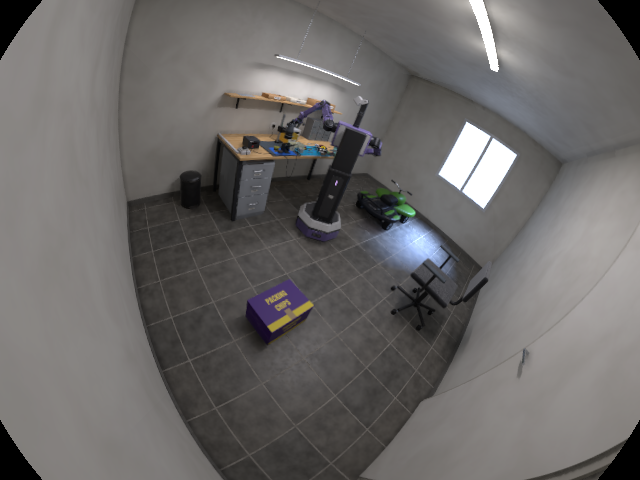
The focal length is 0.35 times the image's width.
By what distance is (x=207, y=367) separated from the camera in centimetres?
113.9

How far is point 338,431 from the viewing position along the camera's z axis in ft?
3.484

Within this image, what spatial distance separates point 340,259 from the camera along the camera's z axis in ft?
7.759

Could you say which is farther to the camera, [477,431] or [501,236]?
[501,236]

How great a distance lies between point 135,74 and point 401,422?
11.887 ft

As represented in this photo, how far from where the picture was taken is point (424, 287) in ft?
5.520

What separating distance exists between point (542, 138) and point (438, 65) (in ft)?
6.003

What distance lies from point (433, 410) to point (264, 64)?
347.6cm

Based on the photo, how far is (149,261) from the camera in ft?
4.988

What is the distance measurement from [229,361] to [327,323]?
83.1 cm

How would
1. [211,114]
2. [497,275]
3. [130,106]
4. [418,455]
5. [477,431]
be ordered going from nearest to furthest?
[477,431], [418,455], [130,106], [211,114], [497,275]

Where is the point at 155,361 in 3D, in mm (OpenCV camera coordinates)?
(-1023, 756, 959)

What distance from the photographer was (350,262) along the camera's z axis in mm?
2380

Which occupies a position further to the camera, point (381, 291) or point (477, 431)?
point (381, 291)

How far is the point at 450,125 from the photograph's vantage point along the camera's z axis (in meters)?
3.118

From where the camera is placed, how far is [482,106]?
2.562 metres

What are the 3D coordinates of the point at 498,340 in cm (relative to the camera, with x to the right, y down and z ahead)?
(134.5, 75.7, 116.1)

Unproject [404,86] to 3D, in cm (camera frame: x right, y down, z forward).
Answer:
(166.6, -302.6, 340.8)

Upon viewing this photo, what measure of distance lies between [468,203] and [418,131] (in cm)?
164.9

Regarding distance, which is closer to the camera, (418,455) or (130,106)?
(418,455)

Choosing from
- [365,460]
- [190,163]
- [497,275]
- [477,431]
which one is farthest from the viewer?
[497,275]

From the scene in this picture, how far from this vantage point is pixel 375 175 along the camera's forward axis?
4.596m

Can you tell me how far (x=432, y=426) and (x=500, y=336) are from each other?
855 millimetres
